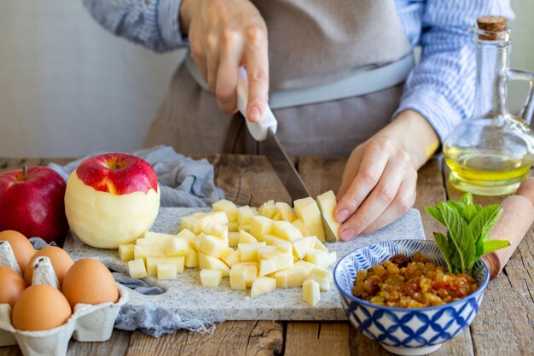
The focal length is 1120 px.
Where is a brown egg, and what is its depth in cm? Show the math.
Location: (40, 309)
Opposite edges: (12, 316), (67, 303)
Apparent size = √((67 − 12)² + (316 − 303)²) = 57 px
True size ≈ 4.2 cm
Depth = focal length × true size / apparent size = 1120 × 4.2 / 57 = 82.5 cm
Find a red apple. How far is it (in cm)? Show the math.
Location: (112, 200)
Opposite edges: (73, 232), (150, 166)
Apparent size = √((150 − 73)² + (232 − 166)²) = 101 px
True size ≈ 9.0 cm
Depth = focal length × true size / apparent size = 1120 × 9.0 / 101 = 99.8 cm
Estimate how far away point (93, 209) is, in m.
0.98
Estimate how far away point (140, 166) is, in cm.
100.2
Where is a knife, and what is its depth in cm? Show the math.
Location: (275, 148)
Opposite edges: (239, 68), (327, 241)
Apparent size = √((327 − 239)² + (241 − 68)²) = 194 px
True size ≈ 18.8 cm
Depth = focal length × true size / apparent size = 1120 × 18.8 / 194 = 108.5 cm
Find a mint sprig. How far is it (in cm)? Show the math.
Location: (466, 231)
Opposite edges: (464, 194), (467, 272)
Apparent size = √((467 − 464)² + (272 − 194)²) = 78 px
True size ≈ 6.2 cm
Depth = focal length × true size / apparent size = 1120 × 6.2 / 78 = 89.0 cm
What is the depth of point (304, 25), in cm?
122.0
